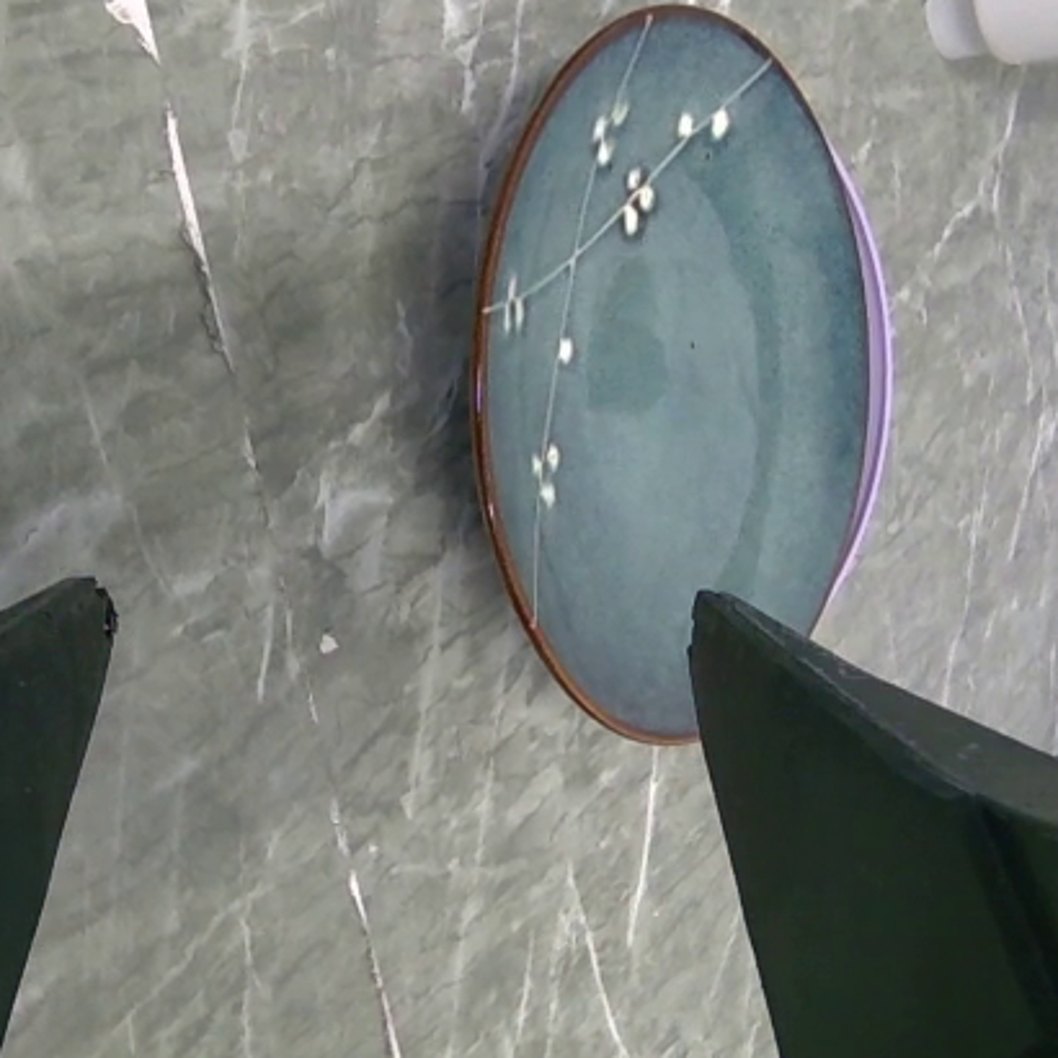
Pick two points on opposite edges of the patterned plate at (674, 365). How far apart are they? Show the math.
Physical size: about 20.6 cm
Edges: (677, 6), (677, 741)
Size in pixels = 741 - 6 = 735 px
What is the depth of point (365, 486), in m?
0.272
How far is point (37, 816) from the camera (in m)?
0.124
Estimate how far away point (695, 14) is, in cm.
27.9
